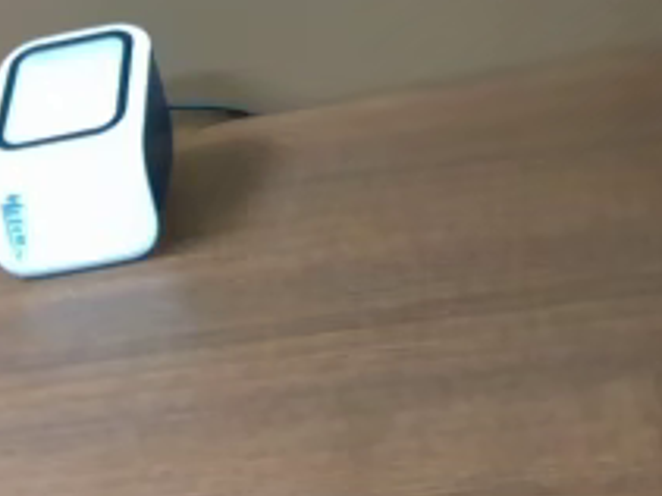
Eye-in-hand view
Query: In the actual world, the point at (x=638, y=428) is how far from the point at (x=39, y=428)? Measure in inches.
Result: Approximately 9.3 inches.
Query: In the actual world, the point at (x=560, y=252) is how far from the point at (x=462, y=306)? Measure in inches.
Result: Approximately 2.1 inches.
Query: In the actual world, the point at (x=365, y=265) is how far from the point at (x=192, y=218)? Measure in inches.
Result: Approximately 4.6 inches.
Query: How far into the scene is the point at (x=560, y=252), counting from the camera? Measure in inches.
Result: Close to 17.9 inches.
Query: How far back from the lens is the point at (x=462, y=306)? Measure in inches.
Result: Close to 17.2 inches.
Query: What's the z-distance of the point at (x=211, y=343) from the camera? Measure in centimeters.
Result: The camera is 45.4 centimeters from the point at (x=211, y=343).
